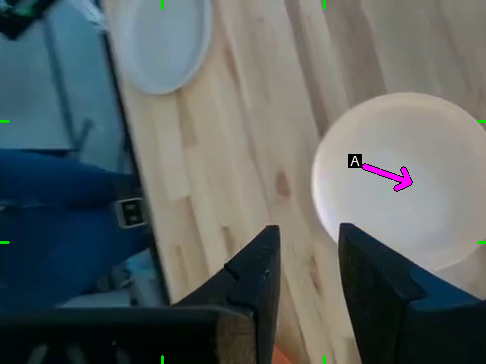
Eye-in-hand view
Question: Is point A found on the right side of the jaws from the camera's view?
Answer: yep

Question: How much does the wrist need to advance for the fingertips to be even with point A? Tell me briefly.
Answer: About 234 millimeters.

